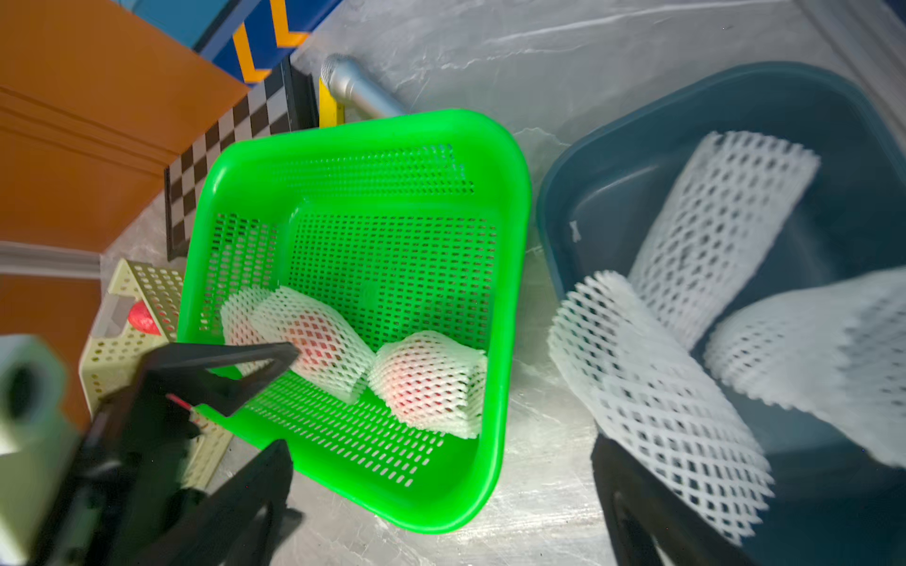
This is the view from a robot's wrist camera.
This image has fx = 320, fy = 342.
[request] Is the gripper going to be short of the green basket at pixel [375, 215] even after moving 500 millimetres in the direction it points?
[reply] Nope
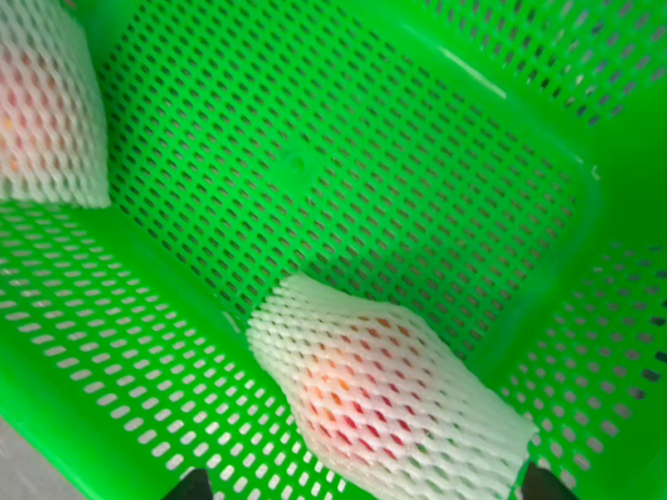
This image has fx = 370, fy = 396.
[request] Is the gripper going to be short of the green basket at pixel [582, 151] even after moving 70 millimetres in the direction it points?
[reply] Yep
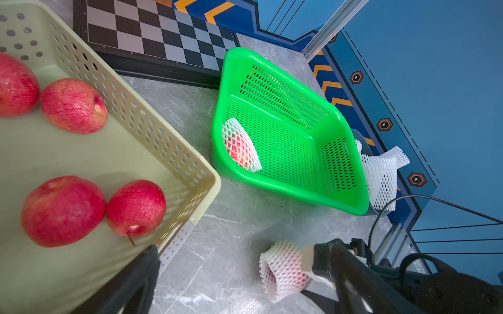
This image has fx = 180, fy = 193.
[request] Is the gripper going to be short of the beige basket at pixel [49, 279] even after moving 60 millimetres in the direction it points?
[reply] Nope
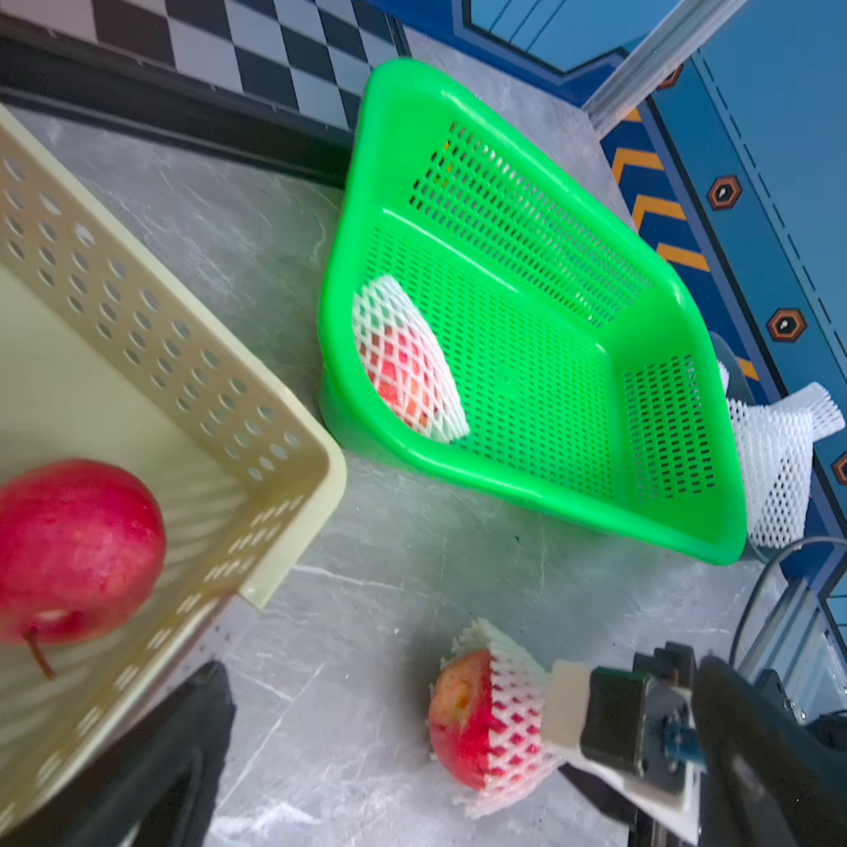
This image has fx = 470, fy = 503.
[request] Is the gripper going to be short of the bare red apple at pixel [59, 551] even after moving 92 millimetres in the direction it points?
[reply] Nope
